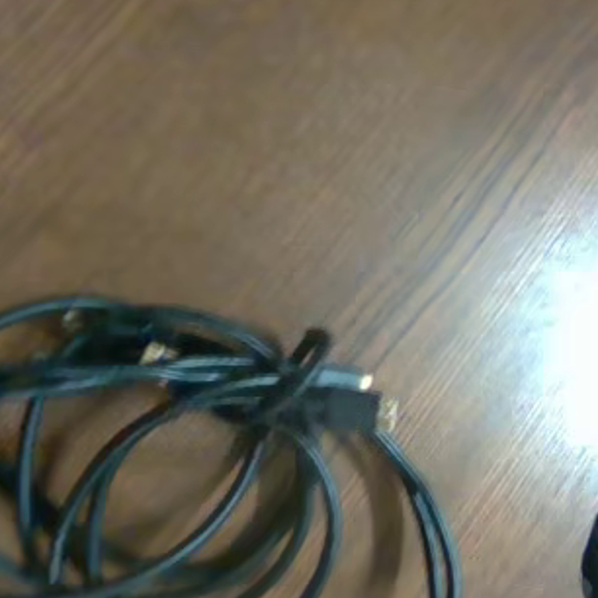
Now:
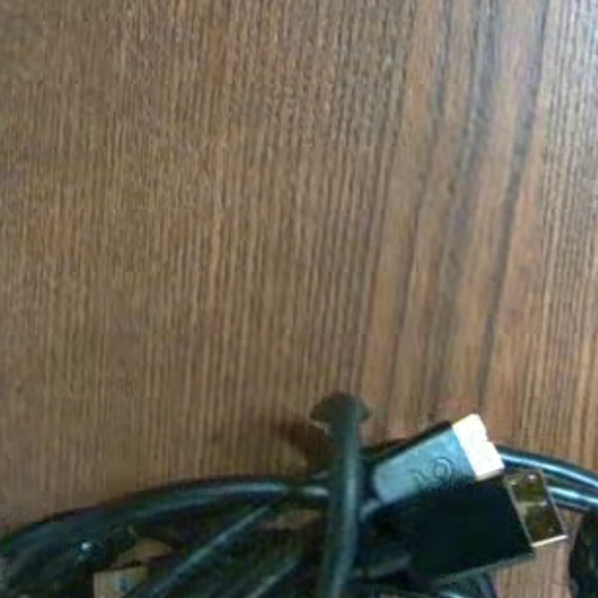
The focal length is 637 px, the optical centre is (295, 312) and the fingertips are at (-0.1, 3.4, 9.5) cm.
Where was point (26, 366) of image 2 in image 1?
[155, 226]
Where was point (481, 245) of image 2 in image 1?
[403, 314]
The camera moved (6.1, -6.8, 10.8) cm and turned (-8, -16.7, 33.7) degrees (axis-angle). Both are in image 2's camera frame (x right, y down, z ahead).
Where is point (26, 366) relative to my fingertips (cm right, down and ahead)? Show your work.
Match in image 1: (155, 226)
Lens distortion: small
Corrected for the turn = (155, 226) rotated by (8, 16.7, -33.7) degrees = (282, 181)
Parallax in x = 282 - 26 = 256 px
Pixels from centre = 282 - 295 = -13 px
Depth = (focal length * move right - pixels from centre * move ahead) / parallax = (637 * 6.1 - (-13) * 10.8) / 256 = (3885.7 - (-140.4)) / 256 = 4026.1 / 256 = 15.7 cm
Right of the camera = (x - centre x) * depth / focal length = (26 - 295) * 15.7 / 637 = -6.6 cm
Down from the camera = (y - centre y) * depth / focal length = (366 - 312) * 15.7 / 637 = 1.3 cm
Offset = (right, down, depth) - fingertips = (-6.6, 1.3, 15.7) - (-0.1, 3.4, 9.5) = (-6.5, -2.1, 6.2) cm
Between the fingers? no
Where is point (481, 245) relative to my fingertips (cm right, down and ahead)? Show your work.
Match in image 1: (403, 314)
Lens distortion: small
Corrected for the turn = (403, 314) rotated by (8, 16.7, -33.7) degrees = (555, 100)
Parallax in y = 100 - 245 = -145 px
Pixels from centre = 100 - 312 = -212 px
Depth = (focal length * move down - pixels from centre * move ahead) / parallax = (637 * (-6.8) - (-212) * 10.8) / (-145) = (-4331.6 - (-2289.6)) / (-145) = -2042 / (-145) = 14.1 cm
Right of the camera = (x - centre x) * depth / focal length = (481 - 295) * 14.1 / 637 = 4.1 cm
Down from the camera = (y - centre y) * depth / focal length = (245 - 312) * 14.1 / 637 = -1.5 cm
Offset = (right, down, depth) - fingertips = (4.1, -1.5, 14.1) - (-0.1, 3.4, 9.5) = (4.2, -4.9, 4.6) cm
Between the fingers? no
